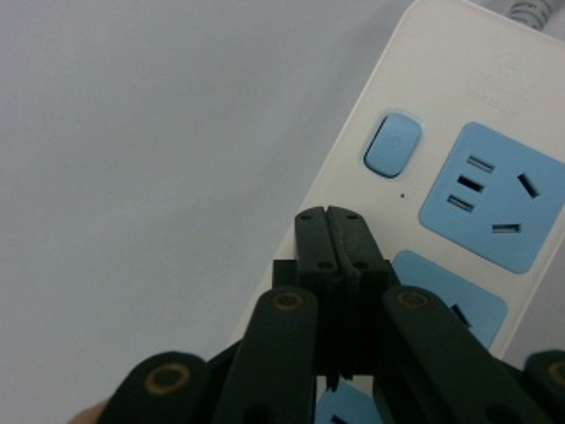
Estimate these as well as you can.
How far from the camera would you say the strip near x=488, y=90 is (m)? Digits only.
0.110
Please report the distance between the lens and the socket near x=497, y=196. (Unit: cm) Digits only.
10.7
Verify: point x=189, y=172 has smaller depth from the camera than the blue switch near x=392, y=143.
no
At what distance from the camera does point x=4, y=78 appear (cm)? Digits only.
16.5
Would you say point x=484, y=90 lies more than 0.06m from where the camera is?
yes
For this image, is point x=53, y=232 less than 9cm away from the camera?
no
